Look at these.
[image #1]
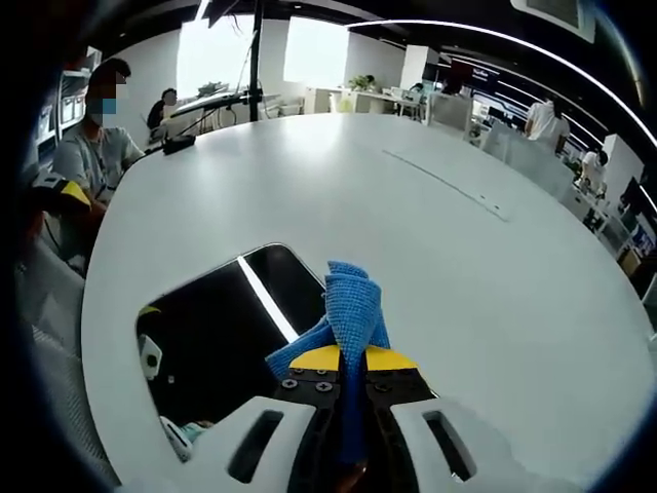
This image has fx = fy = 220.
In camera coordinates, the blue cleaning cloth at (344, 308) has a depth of 4 inches.
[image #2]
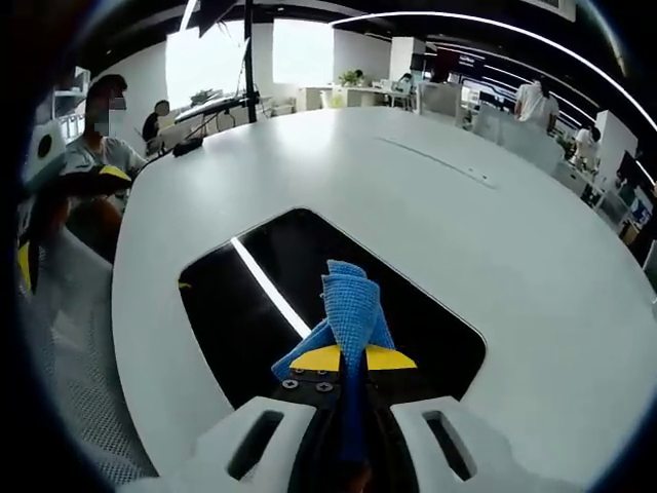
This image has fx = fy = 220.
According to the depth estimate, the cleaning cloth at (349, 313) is 4 inches from the camera.
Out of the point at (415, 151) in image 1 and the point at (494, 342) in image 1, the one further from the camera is the point at (415, 151) in image 1.
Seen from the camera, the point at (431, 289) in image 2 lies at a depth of 6 inches.
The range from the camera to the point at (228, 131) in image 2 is 23 inches.
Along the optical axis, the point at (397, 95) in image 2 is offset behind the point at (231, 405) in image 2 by 107 inches.
